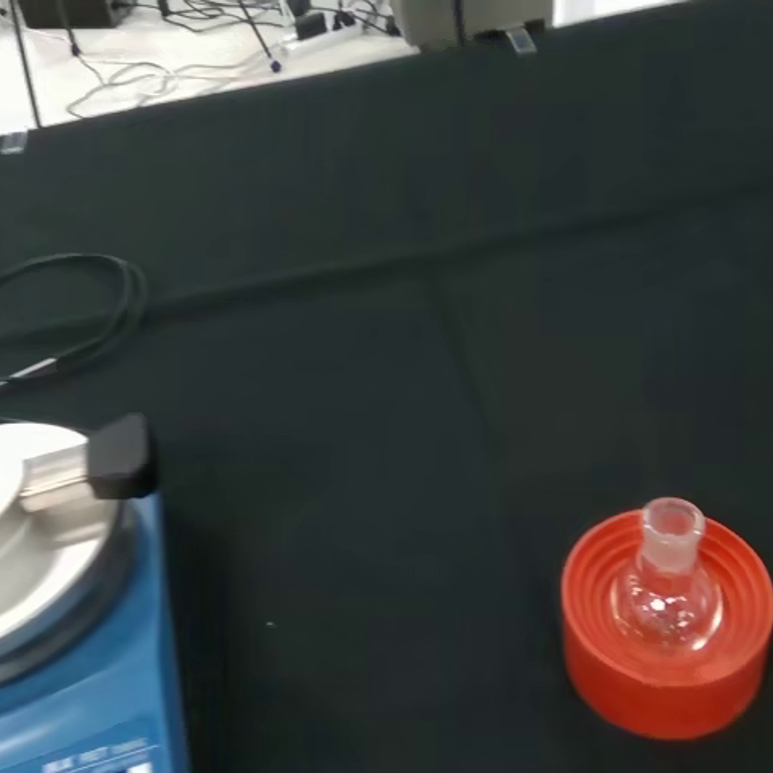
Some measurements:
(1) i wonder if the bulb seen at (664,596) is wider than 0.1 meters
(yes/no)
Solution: No
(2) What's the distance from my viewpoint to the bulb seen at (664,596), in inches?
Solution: Roughly 17.3 inches.
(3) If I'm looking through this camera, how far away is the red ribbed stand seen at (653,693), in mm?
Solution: Looks like 424 millimeters.
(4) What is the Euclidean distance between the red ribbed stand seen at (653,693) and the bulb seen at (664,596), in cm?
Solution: It's about 4.2 centimeters.
